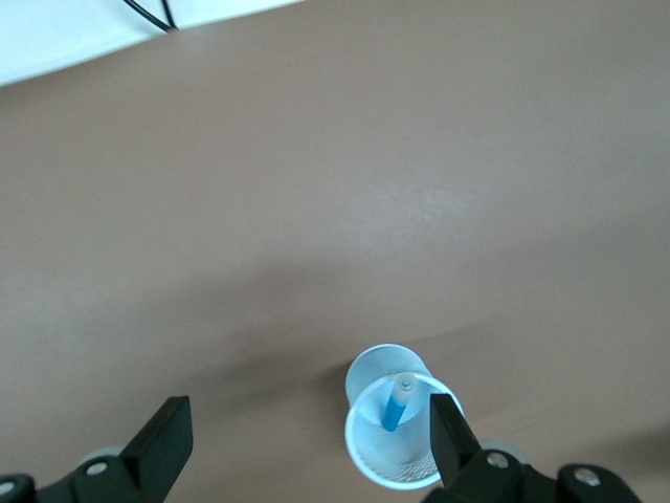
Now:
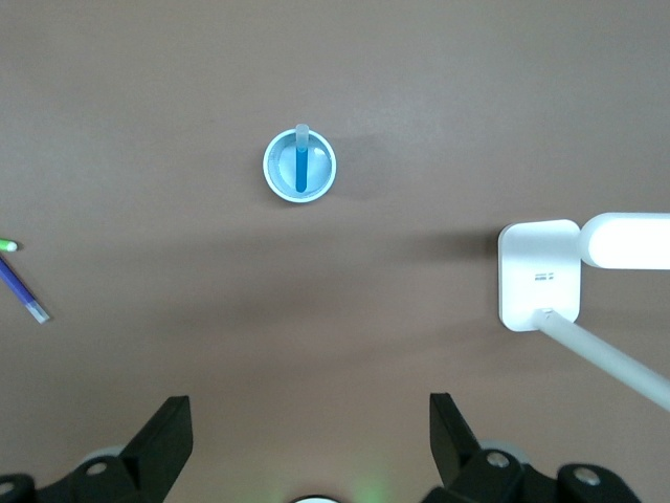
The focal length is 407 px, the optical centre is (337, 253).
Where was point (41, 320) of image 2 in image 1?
out of view
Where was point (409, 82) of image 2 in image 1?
[512, 242]
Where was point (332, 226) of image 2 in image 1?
hidden
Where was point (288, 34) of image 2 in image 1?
[330, 213]
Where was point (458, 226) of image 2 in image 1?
[627, 428]
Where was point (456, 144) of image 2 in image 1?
[596, 312]
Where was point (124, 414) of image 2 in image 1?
out of view
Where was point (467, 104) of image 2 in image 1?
[598, 255]
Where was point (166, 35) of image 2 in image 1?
[160, 247]
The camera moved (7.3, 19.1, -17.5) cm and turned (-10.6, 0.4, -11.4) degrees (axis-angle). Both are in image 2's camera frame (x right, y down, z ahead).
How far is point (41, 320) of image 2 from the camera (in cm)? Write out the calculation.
Match in image 1: out of view, so can't triangulate
Depth by eye ≈ 63.2 cm
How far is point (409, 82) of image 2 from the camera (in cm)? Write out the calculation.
Match in image 1: (512, 242)
Lens distortion: small
With the camera's turn undone = (512, 242) rotated by (10.6, -0.4, 11.4) degrees = (517, 201)
Parallax in y = 201 − 82 = 119 px
Pixels from centre = 201 − 253 = -52 px
Depth = (focal length × move down − pixels from centre × move ahead) ÷ parallax = (407 × 19.1 − (-52) × (-17.5)) ÷ 119 = (7773.7 − 910) ÷ 119 = 6863.7 ÷ 119 = 57.7 cm
